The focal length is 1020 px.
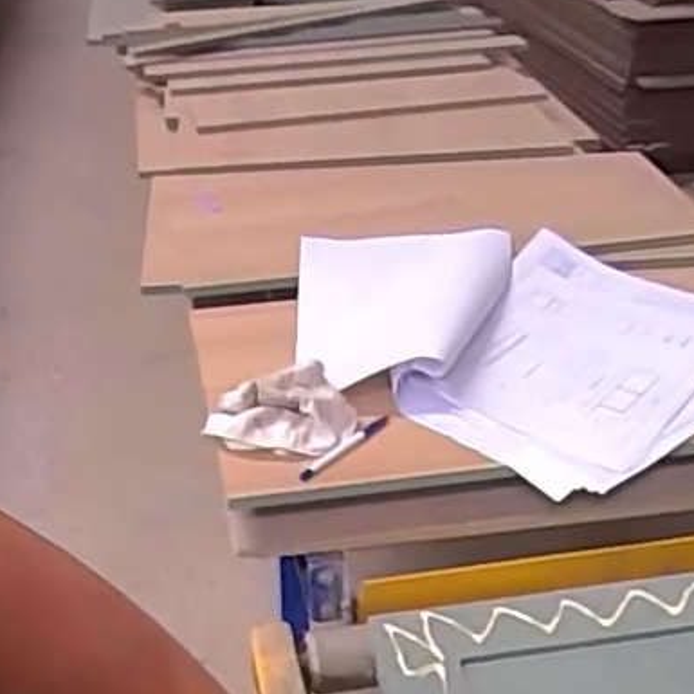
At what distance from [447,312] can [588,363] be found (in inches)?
11.61

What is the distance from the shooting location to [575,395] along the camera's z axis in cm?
116.5

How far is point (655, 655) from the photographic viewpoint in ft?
2.746

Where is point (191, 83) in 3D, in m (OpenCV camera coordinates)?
(-0.357, -0.601, 2.372)

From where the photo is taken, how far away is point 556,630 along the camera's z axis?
2.814 ft

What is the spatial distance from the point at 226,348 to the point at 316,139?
85.0 cm

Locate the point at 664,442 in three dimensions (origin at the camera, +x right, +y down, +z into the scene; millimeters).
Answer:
(340, 104, 1120)

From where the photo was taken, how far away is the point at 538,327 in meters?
1.349

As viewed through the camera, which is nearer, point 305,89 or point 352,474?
point 352,474

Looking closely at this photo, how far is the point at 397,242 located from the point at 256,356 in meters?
0.358

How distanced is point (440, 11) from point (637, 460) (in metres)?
1.770

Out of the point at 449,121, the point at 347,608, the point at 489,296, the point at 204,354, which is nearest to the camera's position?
the point at 347,608

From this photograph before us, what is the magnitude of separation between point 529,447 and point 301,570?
27.5 cm

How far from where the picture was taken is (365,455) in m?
1.102

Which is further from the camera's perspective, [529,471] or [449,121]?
[449,121]

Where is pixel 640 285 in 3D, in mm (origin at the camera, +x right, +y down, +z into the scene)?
(410, -84, 1473)

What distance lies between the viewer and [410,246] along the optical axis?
60.20 inches

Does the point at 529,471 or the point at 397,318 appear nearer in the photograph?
the point at 529,471

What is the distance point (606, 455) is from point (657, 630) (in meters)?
0.251

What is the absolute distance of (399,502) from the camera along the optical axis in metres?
1.094

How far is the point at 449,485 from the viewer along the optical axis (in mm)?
1098

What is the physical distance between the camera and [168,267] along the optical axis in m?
1.473

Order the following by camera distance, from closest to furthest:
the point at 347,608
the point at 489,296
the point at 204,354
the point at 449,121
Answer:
the point at 347,608, the point at 204,354, the point at 489,296, the point at 449,121
